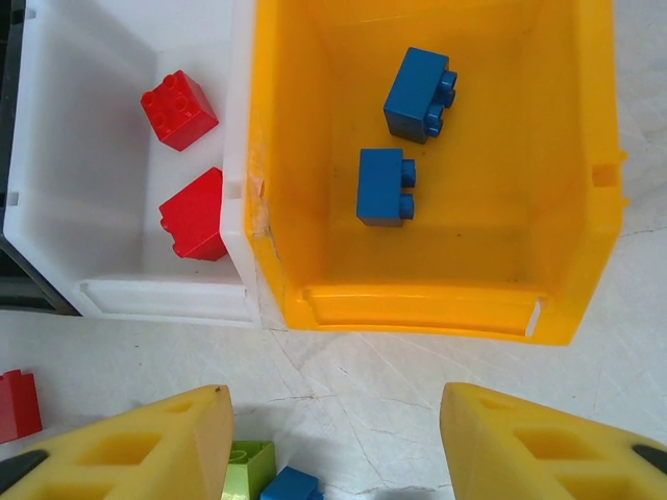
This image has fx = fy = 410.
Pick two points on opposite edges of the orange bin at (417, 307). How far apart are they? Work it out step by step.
Physical size ≈ 12.8 cm
Opposite edges: (227, 172), (620, 172)
Size in the image = 620 − 227 = 393 px
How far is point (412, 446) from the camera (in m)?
0.202
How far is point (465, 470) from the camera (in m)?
0.078
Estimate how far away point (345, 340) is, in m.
0.216
